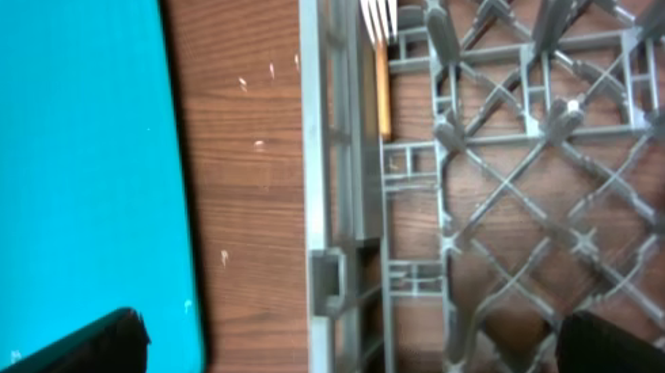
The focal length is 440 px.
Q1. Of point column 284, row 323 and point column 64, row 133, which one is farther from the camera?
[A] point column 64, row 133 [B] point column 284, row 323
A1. A

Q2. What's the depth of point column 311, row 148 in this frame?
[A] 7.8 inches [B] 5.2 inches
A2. A

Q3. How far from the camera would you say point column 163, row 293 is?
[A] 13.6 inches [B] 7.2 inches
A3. A

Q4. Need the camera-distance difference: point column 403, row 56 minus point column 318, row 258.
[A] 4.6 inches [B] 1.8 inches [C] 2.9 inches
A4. C

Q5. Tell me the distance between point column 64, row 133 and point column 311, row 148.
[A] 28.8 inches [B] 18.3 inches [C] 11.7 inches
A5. C

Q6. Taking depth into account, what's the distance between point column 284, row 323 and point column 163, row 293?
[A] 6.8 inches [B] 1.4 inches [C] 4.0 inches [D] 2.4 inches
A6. C

